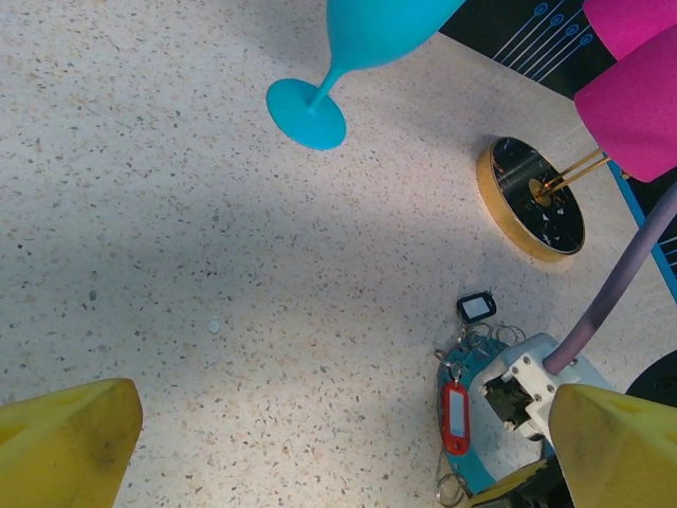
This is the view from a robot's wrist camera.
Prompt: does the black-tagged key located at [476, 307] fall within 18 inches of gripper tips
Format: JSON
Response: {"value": true}

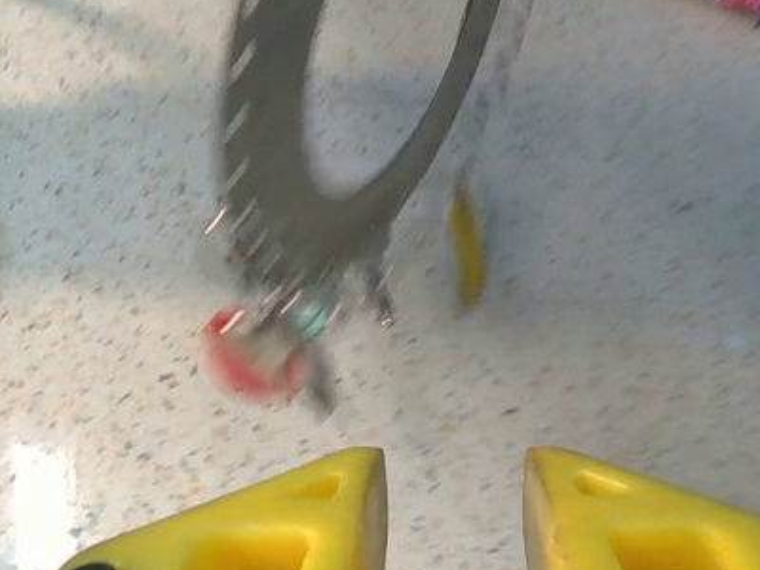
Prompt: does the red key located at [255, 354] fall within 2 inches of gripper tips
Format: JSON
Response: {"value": false}

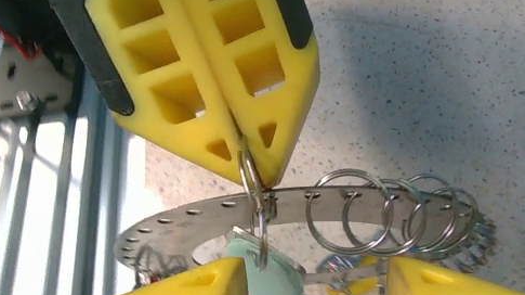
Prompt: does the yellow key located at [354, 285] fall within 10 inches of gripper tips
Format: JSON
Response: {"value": true}

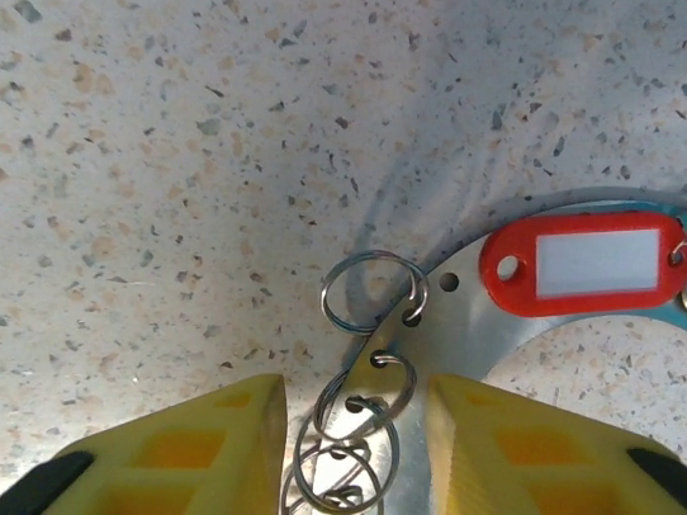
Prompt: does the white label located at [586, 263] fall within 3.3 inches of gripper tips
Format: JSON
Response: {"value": true}

